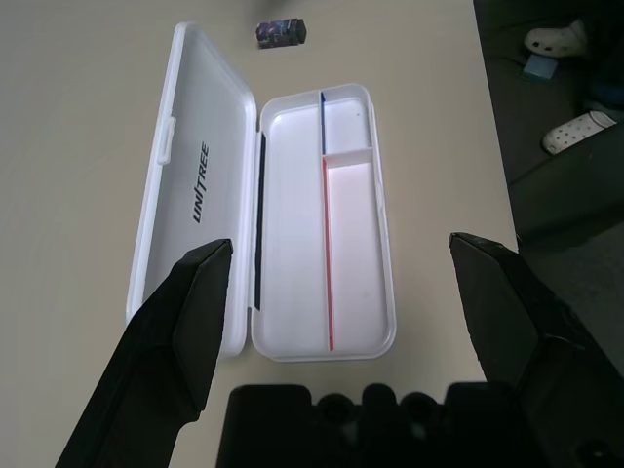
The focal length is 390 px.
What's the range from the camera to the spot at pixel (312,245) in cm? Answer in JSON.
Answer:
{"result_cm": 25.9}
Has the spot at pixel (343,406) got more than 10 centimetres of space between it and the camera? Answer in JSON.
Answer:
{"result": false}
From the spot at pixel (312,245), how far is the spot at pixel (273,306) in cm? Answer in JSON.
Answer:
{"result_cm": 4.8}
Compute the depth of the spot at pixel (520,135) in camera coordinates. (Unit: cm) Answer in JSON.
Answer:
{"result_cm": 110.9}
Quick one: the spot at pixel (570,321) or the spot at pixel (273,306), which is farther out from the camera? Answer in JSON.
Answer:
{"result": "spot at pixel (273,306)"}
At what distance from the camera does the spot at pixel (338,36) appear in cm? Answer in JSON.
Answer:
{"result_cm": 33.5}
